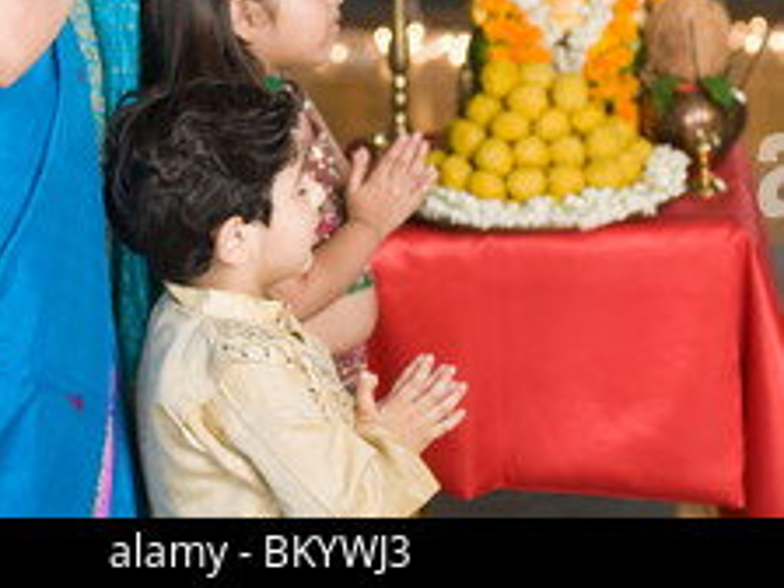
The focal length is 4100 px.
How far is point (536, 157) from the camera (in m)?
4.71
